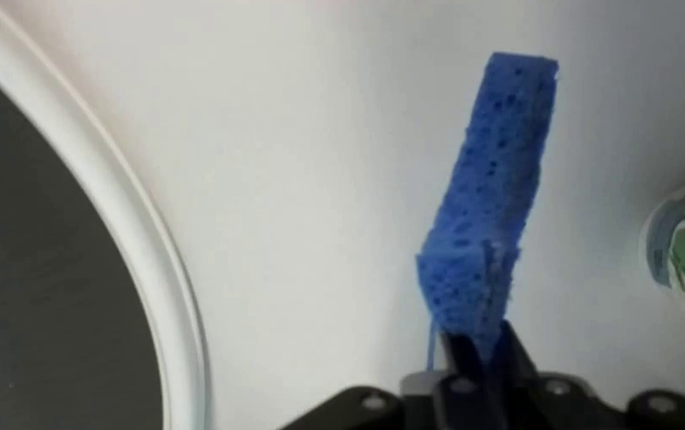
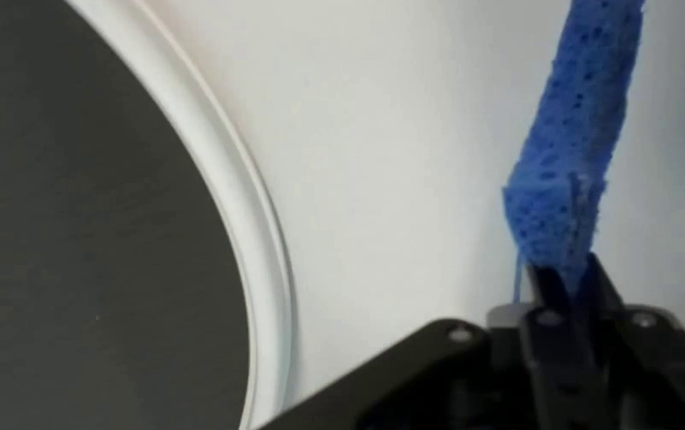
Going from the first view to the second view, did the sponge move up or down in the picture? up
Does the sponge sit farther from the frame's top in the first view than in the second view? yes
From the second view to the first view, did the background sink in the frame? yes
